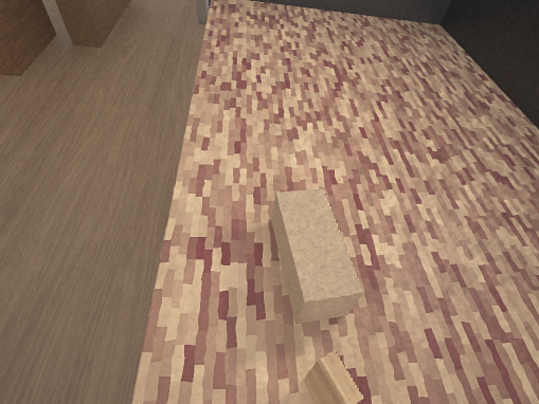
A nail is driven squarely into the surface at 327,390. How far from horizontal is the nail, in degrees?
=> 0
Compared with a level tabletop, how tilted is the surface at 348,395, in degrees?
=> 1
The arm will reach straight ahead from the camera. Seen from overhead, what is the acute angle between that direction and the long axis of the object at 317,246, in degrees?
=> 15
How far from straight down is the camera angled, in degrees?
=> 42
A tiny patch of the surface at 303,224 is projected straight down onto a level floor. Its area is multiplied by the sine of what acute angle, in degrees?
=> 90
